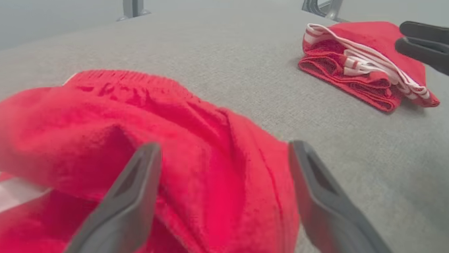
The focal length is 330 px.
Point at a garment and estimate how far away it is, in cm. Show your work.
Location: (351, 58)
Edge pixels: (307, 26), (426, 87)
Apparent size = √((426 - 307)² + (87 - 26)²) = 134 px
Physical size ≈ 14.7 cm
Distance = focal length × physical size / apparent size = 330 × 14.7 / 134 = 36.2 cm
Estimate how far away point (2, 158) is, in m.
0.141
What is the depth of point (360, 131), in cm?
31.0
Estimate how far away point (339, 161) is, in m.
0.271
